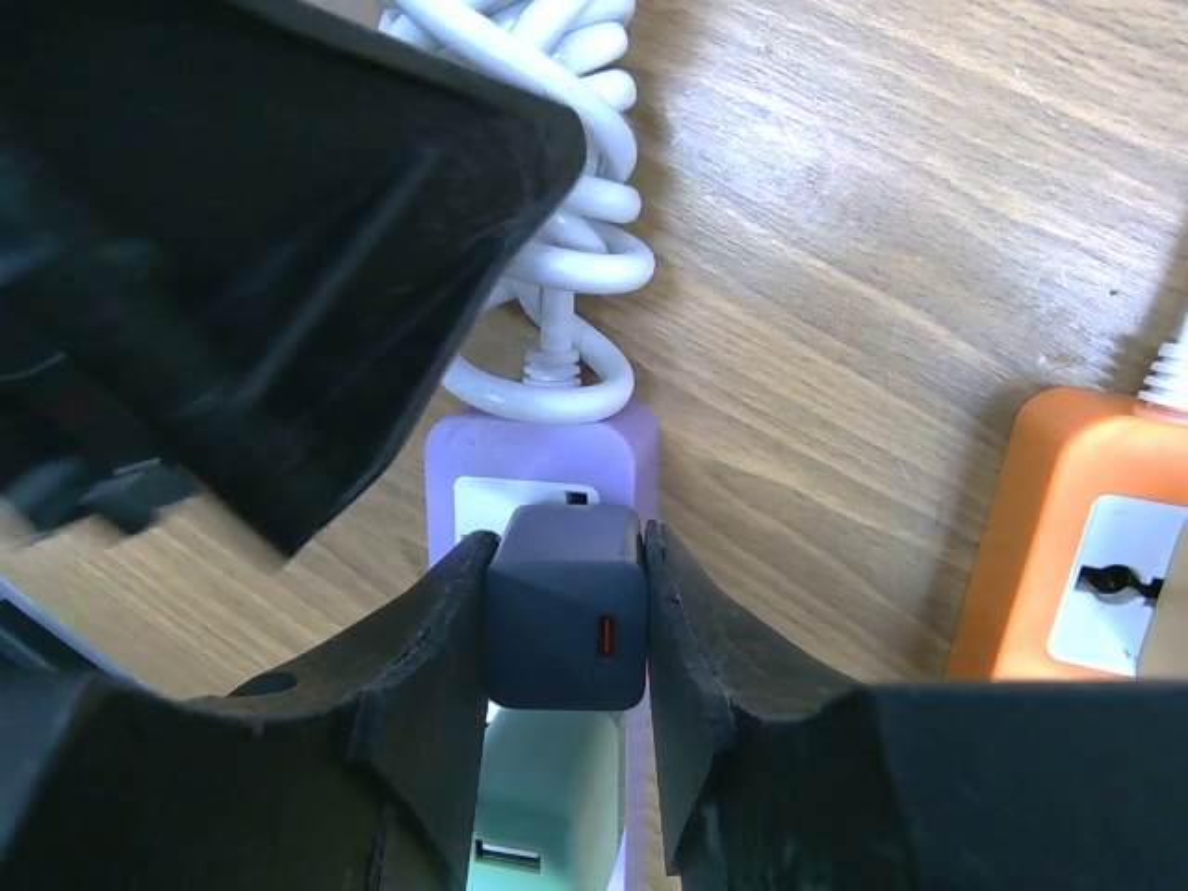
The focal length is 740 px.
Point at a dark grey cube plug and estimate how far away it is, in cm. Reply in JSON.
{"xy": [567, 630], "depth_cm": 12.0}
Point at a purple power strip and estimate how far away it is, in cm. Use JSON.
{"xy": [630, 459], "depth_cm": 14.9}
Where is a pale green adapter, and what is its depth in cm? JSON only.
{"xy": [542, 804], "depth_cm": 12.7}
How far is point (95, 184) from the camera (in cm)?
6.4
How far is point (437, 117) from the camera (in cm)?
9.3
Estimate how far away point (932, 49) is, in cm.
13.8
